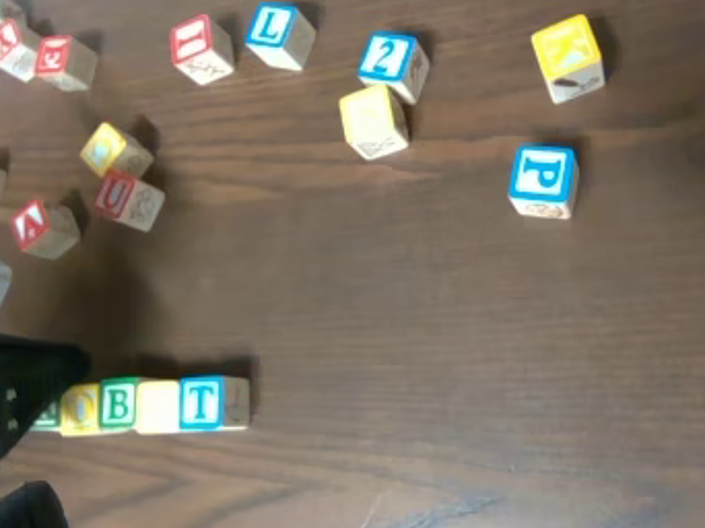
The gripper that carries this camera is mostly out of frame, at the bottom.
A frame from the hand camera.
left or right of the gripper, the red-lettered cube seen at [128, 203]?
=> Left
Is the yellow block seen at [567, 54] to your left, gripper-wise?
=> No
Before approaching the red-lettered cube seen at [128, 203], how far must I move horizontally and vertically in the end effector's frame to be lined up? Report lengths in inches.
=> 6.8 in left, then 2.8 in down
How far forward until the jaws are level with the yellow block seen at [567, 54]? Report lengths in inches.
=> 11.7 in
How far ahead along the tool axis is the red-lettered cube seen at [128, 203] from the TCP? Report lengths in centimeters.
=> 34.6 cm
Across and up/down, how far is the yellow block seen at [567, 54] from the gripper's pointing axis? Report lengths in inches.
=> 3.7 in right, then 1.2 in up
